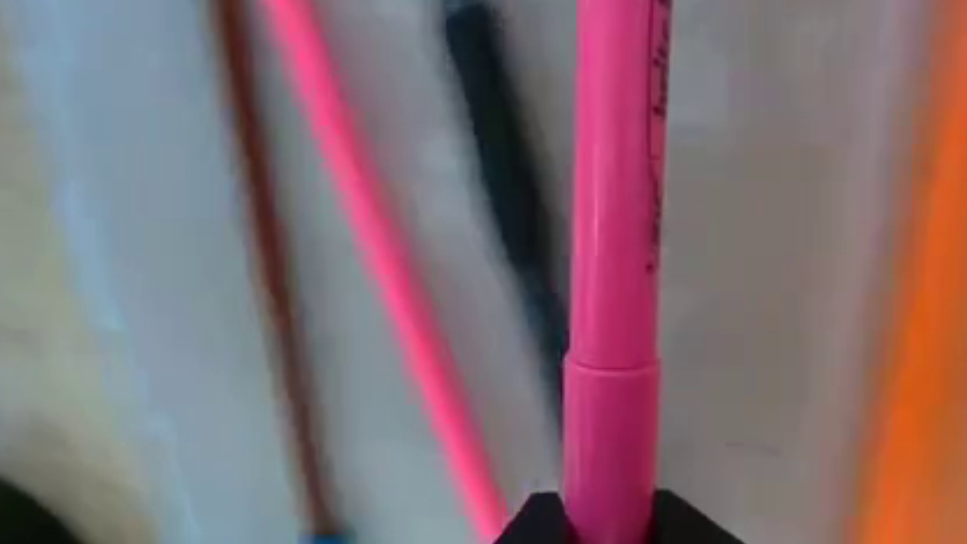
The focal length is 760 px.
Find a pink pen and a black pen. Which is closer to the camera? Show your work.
Pink pen: pixel (610, 380), depth ≈ 8.3 cm
Black pen: pixel (470, 26), depth ≈ 11.9 cm
Compare the depths: 8.3 < 11.9
Closer to the camera: pink pen
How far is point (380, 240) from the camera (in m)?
0.144
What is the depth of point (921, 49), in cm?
9.7
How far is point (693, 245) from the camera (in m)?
0.121
